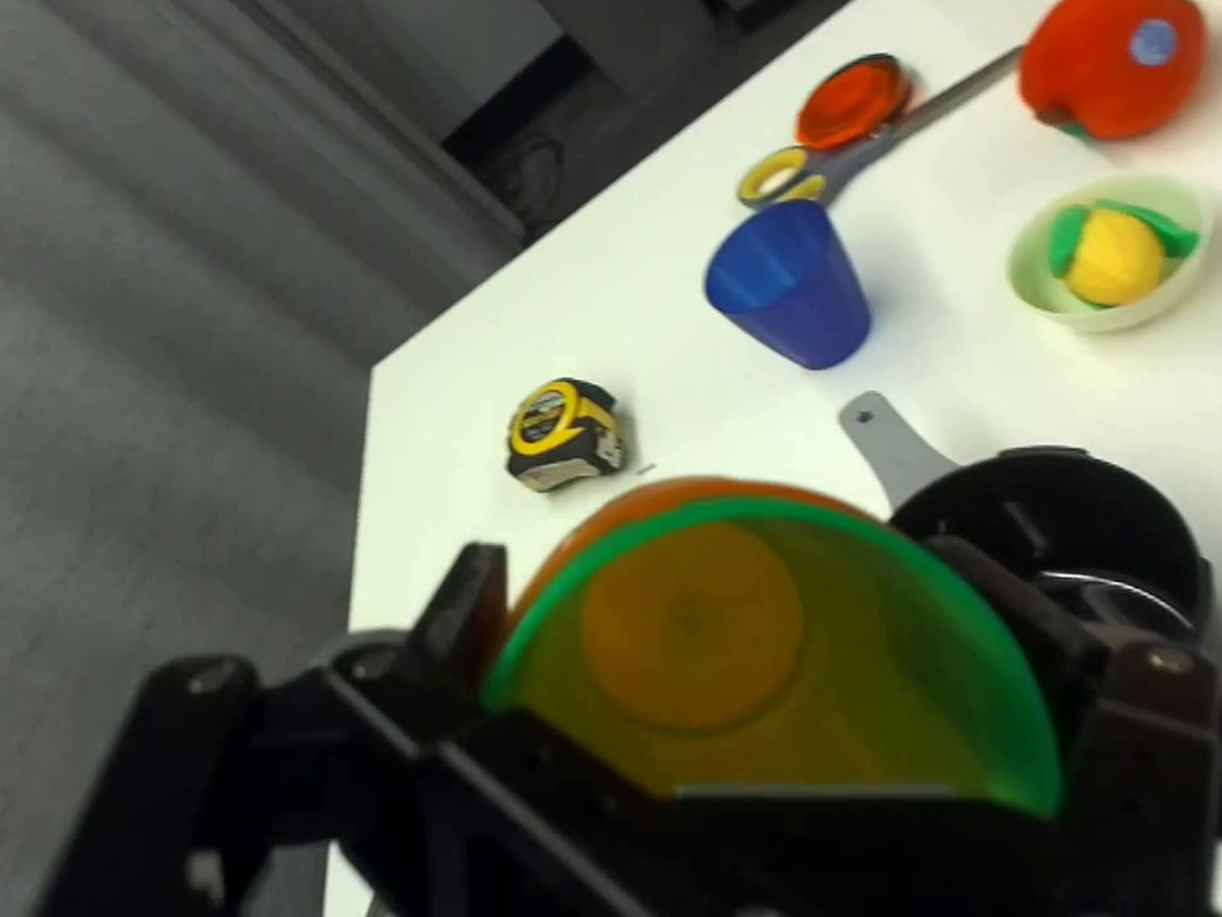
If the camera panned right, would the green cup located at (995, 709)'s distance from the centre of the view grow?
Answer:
No.
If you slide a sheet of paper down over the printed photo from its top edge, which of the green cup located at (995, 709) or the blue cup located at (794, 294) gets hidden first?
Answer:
The blue cup.
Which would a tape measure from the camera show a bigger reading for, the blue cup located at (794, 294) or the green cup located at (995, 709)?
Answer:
The blue cup.
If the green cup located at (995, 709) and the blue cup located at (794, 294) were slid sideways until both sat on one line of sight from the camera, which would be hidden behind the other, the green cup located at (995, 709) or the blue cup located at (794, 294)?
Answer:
The blue cup.
